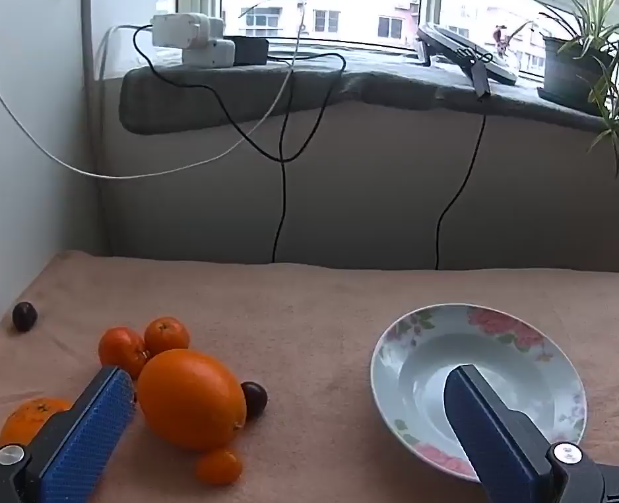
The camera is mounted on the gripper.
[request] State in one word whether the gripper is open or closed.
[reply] Open
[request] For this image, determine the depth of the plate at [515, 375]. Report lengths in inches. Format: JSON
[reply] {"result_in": 11.9}
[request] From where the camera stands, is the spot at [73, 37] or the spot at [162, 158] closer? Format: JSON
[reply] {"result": "spot at [73, 37]"}
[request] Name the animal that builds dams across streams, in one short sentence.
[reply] Beavers build dams across streams.
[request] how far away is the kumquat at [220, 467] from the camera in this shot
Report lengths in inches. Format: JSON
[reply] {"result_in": 8.7}
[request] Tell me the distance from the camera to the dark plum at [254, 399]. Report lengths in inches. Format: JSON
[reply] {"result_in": 10.7}
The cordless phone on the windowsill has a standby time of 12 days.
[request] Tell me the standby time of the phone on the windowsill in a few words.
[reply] 12 days
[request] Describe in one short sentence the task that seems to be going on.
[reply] The gripper seems to be picking up fruit, perhaps to put it on the plate.
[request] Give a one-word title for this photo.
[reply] Fruit
